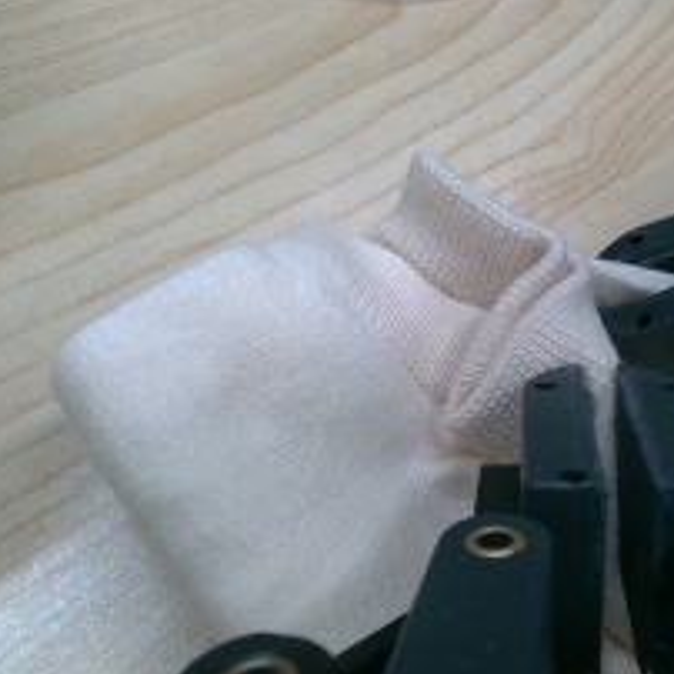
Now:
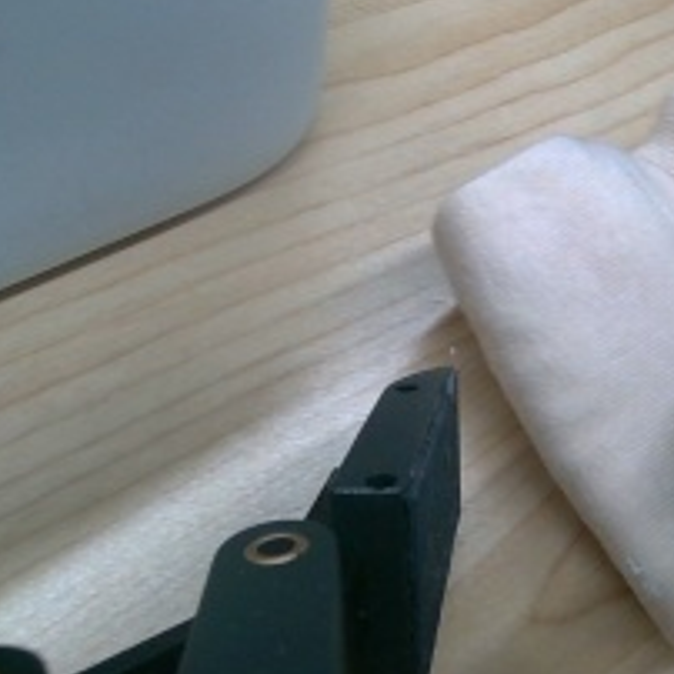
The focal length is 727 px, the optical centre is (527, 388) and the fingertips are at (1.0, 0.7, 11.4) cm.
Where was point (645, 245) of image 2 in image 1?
[336, 381]
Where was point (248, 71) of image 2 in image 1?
out of view
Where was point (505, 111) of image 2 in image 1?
[223, 203]
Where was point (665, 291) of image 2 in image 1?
[361, 436]
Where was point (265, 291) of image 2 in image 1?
out of view
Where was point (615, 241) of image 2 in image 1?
[294, 381]
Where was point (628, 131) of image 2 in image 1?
[375, 210]
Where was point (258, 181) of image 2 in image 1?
out of view
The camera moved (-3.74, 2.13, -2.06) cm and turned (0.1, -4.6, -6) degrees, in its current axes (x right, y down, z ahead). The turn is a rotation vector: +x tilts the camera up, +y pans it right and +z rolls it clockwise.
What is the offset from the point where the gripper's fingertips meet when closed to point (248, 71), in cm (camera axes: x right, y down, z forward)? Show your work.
Same point in image 1: out of view, so can't triangulate
Depth: about 11.4 cm
Right of the camera = (x - centre x) * depth / focal length = (248 - 527) * 11.4 / 727 = -4.4 cm
Down from the camera = (y - centre y) * depth / focal length = (71 - 388) * 11.4 / 727 = -5.0 cm
Offset = (right, down, depth) - fingertips = (-4.4, -5.0, 11.4) - (1.0, 0.7, 11.4) = (-5.4, -5.7, 0.0) cm
Would the fingertips close on that exact spot? no
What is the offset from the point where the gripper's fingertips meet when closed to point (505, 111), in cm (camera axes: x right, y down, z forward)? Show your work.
Same point in image 1: (223, 203)
Lens distortion: small
Corrected for the turn = (223, 203) rotated by (-0.1, 4.6, 6) degrees = (310, 183)
Shift in x = 310 - 505 = -195 px
Pixels from centre = 310 - 527 = -217 px
Depth = (focal length * move right - pixels from centre * move ahead) / shift = (727 * (-3.74) - (-217) * (-2.06)) / (-195) = (-2718.98 - 447.02) / (-195) = -3166 / (-195) = 16.2 cm
Right of the camera = (x - centre x) * depth / focal length = (505 - 527) * 16.2 / 727 = -0.5 cm
Down from the camera = (y - centre y) * depth / focal length = (111 - 388) * 16.2 / 727 = -6.2 cm
Offset = (right, down, depth) - fingertips = (-0.5, -6.2, 16.2) - (1.0, 0.7, 11.4) = (-1.5, -6.9, 4.8) cm
Would the fingertips close on that exact spot? no
